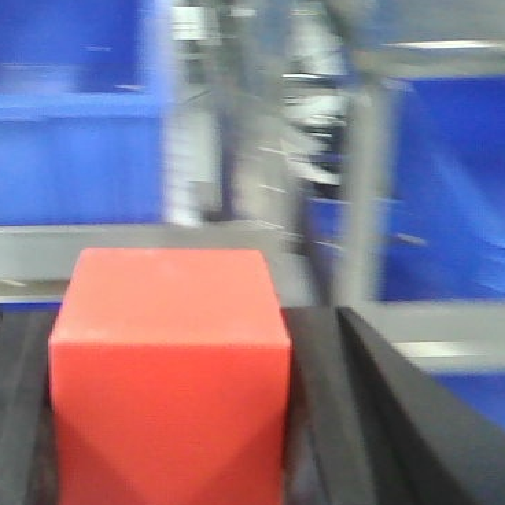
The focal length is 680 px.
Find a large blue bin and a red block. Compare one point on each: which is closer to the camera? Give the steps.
Large blue bin: pixel (10, 125), depth ≈ 64.5 cm
Red block: pixel (169, 345), depth ≈ 9.4 cm
Comparison: 9.4 < 64.5
Closer to the camera: red block
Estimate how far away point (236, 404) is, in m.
0.098
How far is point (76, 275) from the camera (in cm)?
11.0
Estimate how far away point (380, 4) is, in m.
0.683
